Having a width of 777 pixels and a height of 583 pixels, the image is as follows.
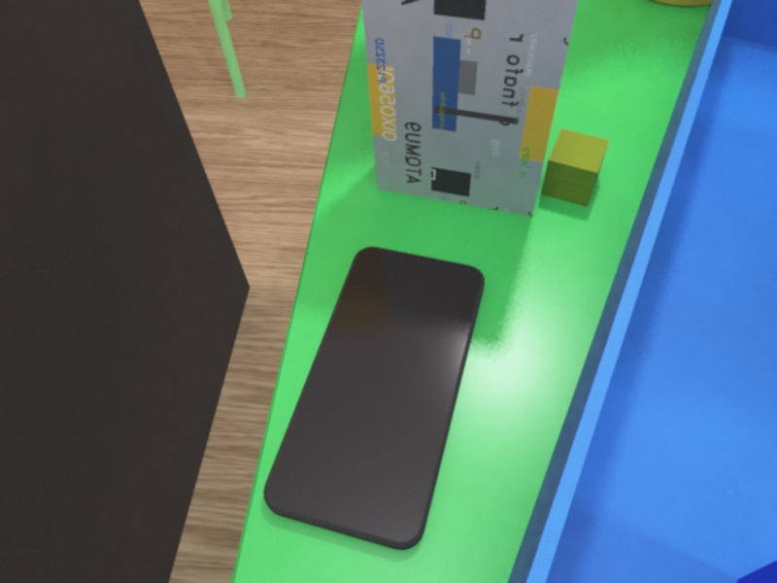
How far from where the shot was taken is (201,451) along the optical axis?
3.880ft

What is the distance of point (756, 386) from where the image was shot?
1.048ft

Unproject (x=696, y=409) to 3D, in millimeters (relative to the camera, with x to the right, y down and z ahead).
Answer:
(151, 58, 314)

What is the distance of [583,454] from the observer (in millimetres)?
184

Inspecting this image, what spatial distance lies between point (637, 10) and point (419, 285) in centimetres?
32.0

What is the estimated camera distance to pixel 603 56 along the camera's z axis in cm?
47.6

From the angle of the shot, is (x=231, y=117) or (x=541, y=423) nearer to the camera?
(x=541, y=423)

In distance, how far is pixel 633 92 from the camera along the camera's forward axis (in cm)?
45.2

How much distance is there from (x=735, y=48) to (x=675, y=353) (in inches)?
10.74

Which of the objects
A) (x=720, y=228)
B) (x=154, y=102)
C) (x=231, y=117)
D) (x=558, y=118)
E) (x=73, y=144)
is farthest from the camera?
(x=231, y=117)

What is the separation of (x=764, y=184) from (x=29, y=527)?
759 millimetres

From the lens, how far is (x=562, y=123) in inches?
17.21

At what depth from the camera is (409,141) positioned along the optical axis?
36.8 cm

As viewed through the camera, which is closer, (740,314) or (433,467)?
(433,467)

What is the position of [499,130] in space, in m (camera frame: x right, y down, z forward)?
(0.060, -0.086, 0.344)

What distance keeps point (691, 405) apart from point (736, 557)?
0.070m

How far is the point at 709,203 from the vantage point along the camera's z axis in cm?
38.8
